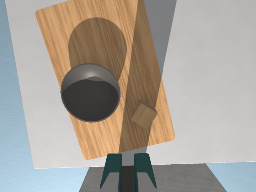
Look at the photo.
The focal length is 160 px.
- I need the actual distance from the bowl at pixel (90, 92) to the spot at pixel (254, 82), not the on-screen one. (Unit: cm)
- About 37.1 cm.
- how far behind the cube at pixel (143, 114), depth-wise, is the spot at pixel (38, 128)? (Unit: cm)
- About 5.7 cm.
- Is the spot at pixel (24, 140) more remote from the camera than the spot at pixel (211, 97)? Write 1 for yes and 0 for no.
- 1
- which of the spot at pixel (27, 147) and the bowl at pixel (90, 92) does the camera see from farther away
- The spot at pixel (27, 147).
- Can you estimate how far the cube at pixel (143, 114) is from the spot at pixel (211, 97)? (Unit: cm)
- About 16.6 cm.
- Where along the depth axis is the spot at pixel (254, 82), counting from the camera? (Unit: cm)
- About 36.4 cm.
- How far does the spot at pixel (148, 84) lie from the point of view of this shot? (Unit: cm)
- About 37.2 cm.
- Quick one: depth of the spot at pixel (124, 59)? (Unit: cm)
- About 36.3 cm.
